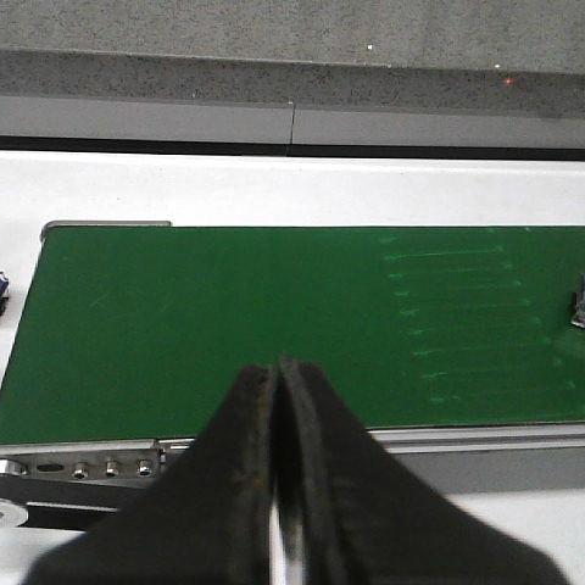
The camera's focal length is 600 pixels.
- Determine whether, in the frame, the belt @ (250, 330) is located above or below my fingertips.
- above
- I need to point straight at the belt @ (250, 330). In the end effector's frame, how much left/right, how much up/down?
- 0.4 inches left, 3.0 inches down
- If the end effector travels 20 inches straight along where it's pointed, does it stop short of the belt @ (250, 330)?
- no
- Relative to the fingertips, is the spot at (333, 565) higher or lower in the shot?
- lower
